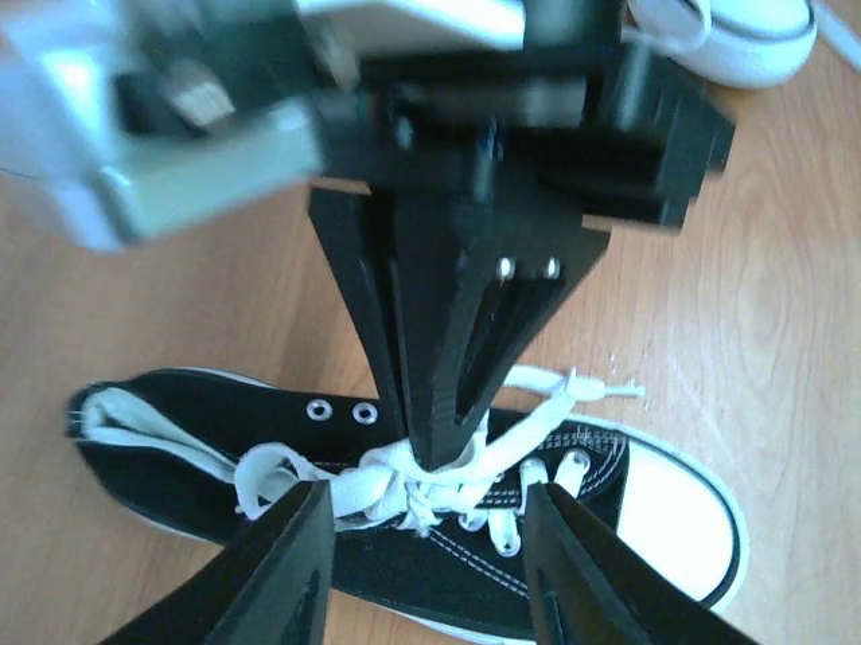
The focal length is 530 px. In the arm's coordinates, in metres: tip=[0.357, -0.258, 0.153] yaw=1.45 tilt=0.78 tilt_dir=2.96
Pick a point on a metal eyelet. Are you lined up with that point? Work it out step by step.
Metal eyelet: at (318, 410)
Where the gripper would land, going straight down: (415, 513)
Offset right in the image ≈ -0.037 m
Offset up in the image ≈ 0.038 m
Image right, in the arm's axes = (cos(yaw), sin(yaw)) = (cos(1.45), sin(1.45)) = (0.121, 0.993)
Image up, in the arm's axes = (-sin(yaw), cos(yaw)) = (-0.993, 0.121)
Move = offset right × image right + offset up × image up = -0.037 × (0.121, 0.993) + 0.038 × (-0.993, 0.121) = (-0.042, -0.032) m
Goal = tip + move = (0.357, -0.258) + (-0.042, -0.032) = (0.315, -0.290) m
Length of the move = √((-0.042)² + (-0.032)²) = 0.053 m
Lined up (within 0.02 m)? 0.053 ≥ 0.02, so no
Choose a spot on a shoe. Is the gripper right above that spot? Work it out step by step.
Shoe: at (195, 449)
Where the gripper would land, going straight down: (415, 513)
Offset right in the image ≈ -0.078 m
Offset up in the image ≈ 0.022 m
Image right, in the arm's axes = (cos(yaw), sin(yaw)) = (cos(1.45), sin(1.45)) = (0.121, 0.993)
Image up, in the arm's axes = (-sin(yaw), cos(yaw)) = (-0.993, 0.121)
Move = offset right × image right + offset up × image up = -0.078 × (0.121, 0.993) + 0.022 × (-0.993, 0.121) = (-0.031, -0.075) m
Goal = tip + move = (0.357, -0.258) + (-0.031, -0.075) = (0.326, -0.333) m
Length of the move = √((-0.031)² + (-0.075)²) = 0.081 m
Lined up (within 0.02 m)? 0.081 ≥ 0.02, so no
